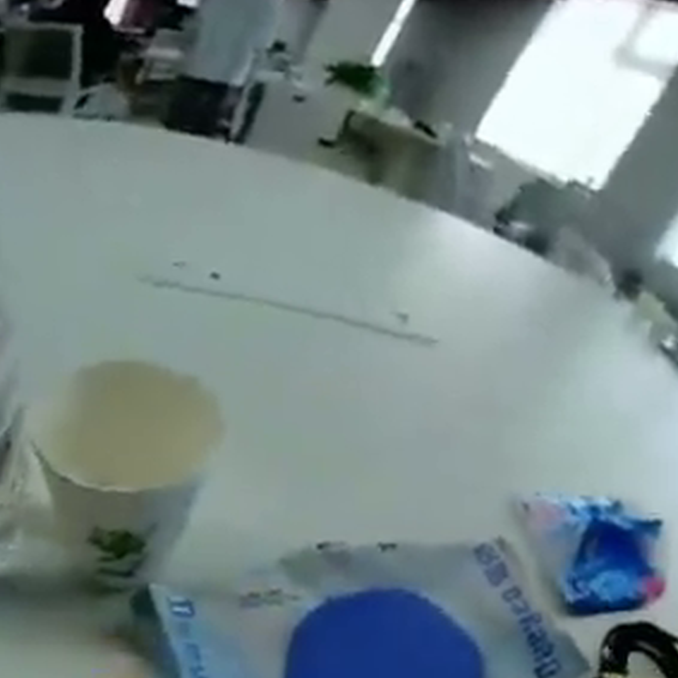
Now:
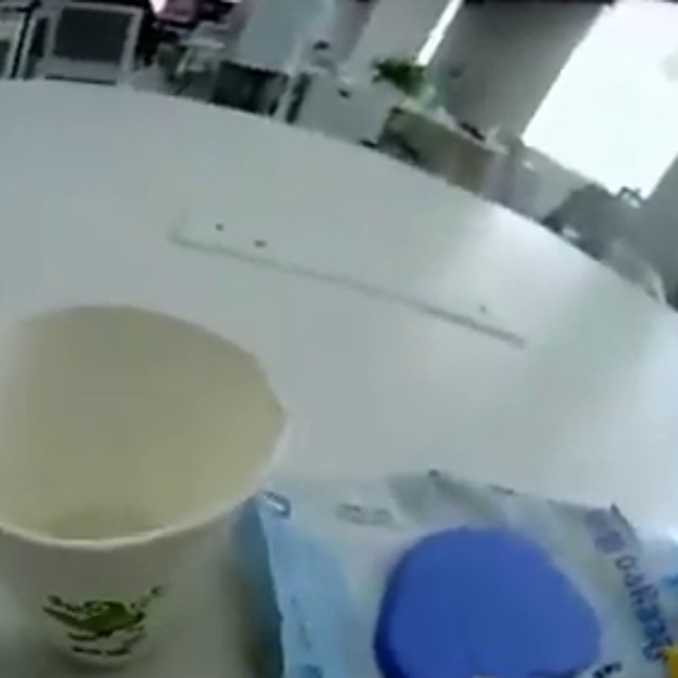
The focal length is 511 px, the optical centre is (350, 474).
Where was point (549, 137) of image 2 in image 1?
[501, 132]
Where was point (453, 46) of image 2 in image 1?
[408, 42]
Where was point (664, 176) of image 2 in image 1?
[615, 166]
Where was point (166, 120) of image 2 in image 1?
[128, 155]
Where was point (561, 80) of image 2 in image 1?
[514, 74]
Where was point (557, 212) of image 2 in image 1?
[507, 206]
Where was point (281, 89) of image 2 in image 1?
[237, 98]
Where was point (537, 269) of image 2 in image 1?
[469, 273]
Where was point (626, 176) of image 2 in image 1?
[576, 169]
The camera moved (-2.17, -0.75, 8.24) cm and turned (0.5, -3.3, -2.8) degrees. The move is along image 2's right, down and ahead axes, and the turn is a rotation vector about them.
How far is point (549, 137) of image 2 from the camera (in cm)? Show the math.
Same point in image 1: (501, 132)
Lens distortion: too large to triangulate
Depth by eye ≈ 311.9 cm
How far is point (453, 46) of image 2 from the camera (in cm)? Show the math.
Same point in image 1: (408, 42)
Lens distortion: too large to triangulate
Depth by eye ≈ 390.6 cm
